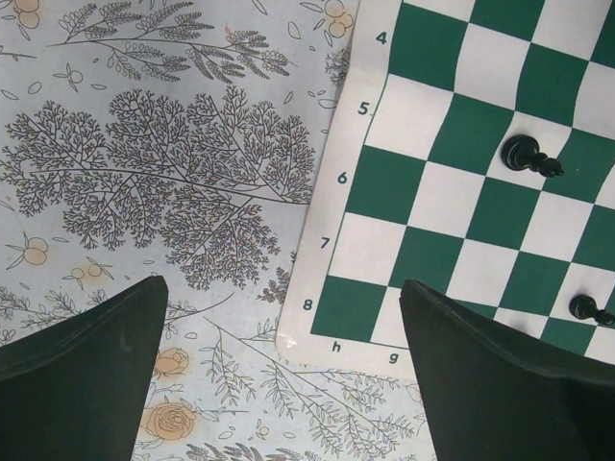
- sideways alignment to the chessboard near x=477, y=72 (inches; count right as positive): 3.9
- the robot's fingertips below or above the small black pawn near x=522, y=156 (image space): below
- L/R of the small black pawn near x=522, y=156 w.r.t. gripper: right
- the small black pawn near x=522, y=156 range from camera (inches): 8.7
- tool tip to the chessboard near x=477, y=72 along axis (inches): 4.8
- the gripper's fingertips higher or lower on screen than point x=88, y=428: higher
